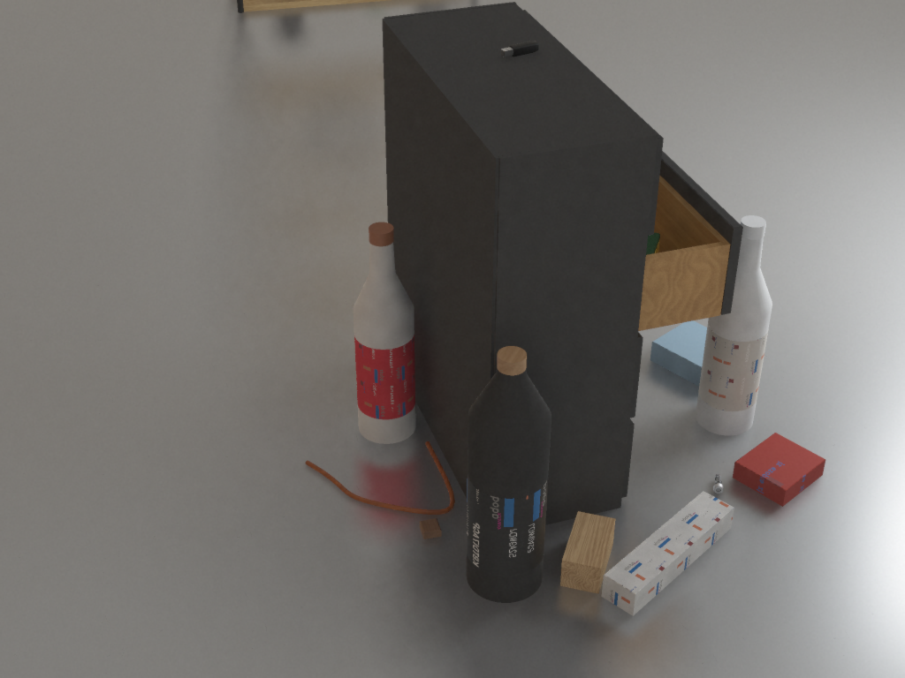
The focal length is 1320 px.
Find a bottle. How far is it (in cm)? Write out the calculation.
Pixel: (384, 346)
Edge pixels: (354, 333), (414, 332)
Size in pixels = √((414 − 354)² + (333 − 332)²) = 60 px
Physical size ≈ 7.4 cm
Distance = focal length × physical size ÷ size in pixels = 1320 × 7.4 ÷ 60 = 162.8 cm
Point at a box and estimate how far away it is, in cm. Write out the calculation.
Pixel: (666, 553)
Edge pixels: (652, 534), (683, 569)
Size in pixels = √((683 − 652)² + (569 − 534)²) = 47 px
Physical size ≈ 5.4 cm
Distance = focal length × physical size ÷ size in pixels = 1320 × 5.4 ÷ 47 = 151.7 cm
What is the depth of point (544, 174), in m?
1.32
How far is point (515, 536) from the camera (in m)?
1.43
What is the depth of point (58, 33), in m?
2.91
